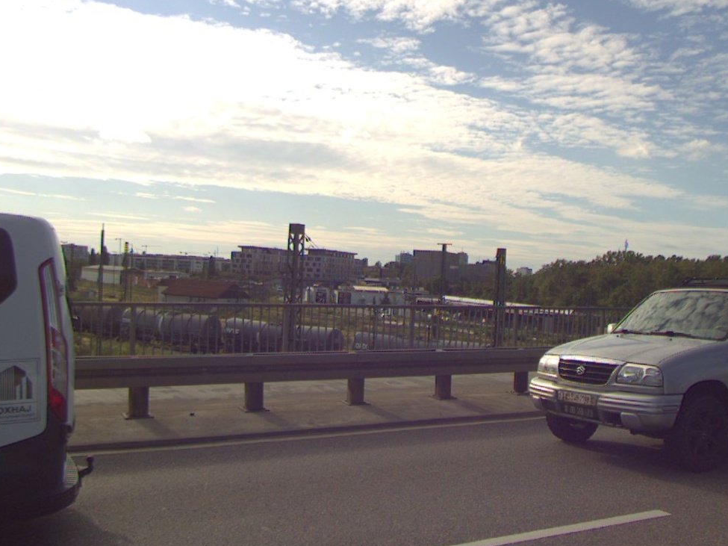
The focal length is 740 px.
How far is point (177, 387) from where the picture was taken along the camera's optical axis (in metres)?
9.28

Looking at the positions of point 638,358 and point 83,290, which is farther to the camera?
point 638,358

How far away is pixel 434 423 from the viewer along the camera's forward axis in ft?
27.4

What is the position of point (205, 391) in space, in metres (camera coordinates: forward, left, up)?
(9.18, 1.99, -1.44)

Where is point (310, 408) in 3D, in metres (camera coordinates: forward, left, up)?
(8.46, 0.62, -1.52)

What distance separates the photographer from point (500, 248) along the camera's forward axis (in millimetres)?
37897

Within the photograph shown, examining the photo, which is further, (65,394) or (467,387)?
(467,387)

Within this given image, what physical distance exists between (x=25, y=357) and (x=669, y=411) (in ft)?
16.9

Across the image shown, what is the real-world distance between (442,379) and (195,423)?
11.4ft

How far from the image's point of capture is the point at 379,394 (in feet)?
31.0

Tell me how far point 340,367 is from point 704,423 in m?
3.98

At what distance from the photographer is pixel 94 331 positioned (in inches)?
171

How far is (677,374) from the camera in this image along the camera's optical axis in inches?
251

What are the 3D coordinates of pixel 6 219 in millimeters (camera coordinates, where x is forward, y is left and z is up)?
(4010, 1950, 278)

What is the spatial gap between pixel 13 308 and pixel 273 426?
4.28 m

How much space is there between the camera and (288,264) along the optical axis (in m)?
23.1

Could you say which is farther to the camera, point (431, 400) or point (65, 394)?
point (431, 400)

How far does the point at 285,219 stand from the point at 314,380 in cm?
1312

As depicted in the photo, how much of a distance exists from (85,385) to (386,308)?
8.56m

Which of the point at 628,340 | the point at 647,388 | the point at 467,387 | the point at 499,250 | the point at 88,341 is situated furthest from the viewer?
the point at 499,250

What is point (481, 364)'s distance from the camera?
9.78 m

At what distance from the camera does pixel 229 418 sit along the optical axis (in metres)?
7.91

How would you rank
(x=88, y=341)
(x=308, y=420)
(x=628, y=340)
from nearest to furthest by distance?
(x=88, y=341)
(x=628, y=340)
(x=308, y=420)
